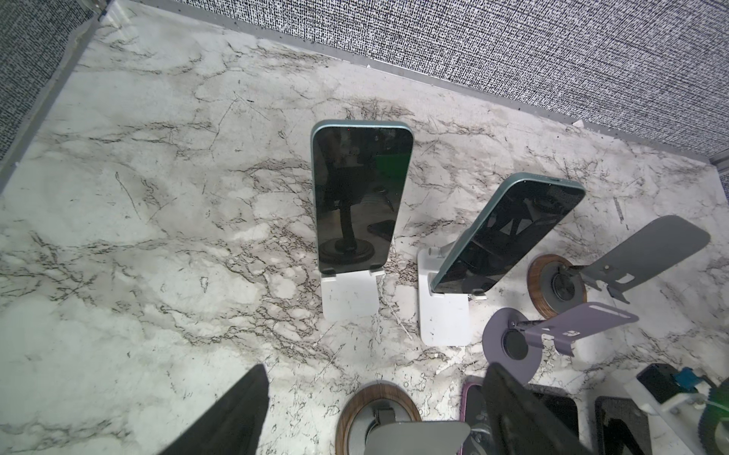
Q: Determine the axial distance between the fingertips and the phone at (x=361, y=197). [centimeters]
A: 12.6 cm
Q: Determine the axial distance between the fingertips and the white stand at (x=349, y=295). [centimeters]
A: 17.0 cm
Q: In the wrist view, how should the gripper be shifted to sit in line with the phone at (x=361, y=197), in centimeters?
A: 0.9 cm to the left; 2.1 cm up
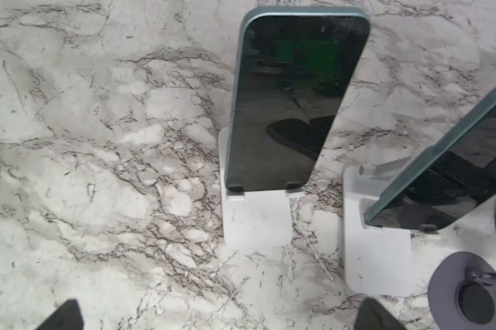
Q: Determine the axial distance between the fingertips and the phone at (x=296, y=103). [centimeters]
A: 12.3 cm
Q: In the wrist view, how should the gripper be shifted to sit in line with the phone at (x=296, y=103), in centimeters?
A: 5.1 cm to the right; 1.6 cm up
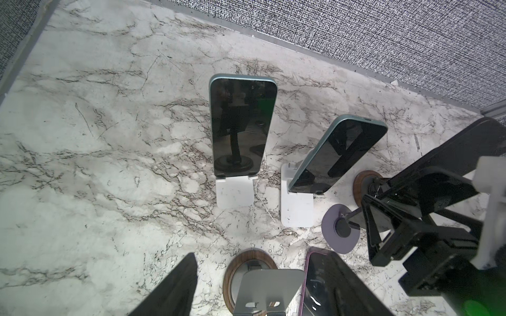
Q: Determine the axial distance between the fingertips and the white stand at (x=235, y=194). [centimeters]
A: 18.6 cm
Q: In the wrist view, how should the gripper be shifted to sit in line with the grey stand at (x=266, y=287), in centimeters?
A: 0.9 cm to the right; 11.3 cm down
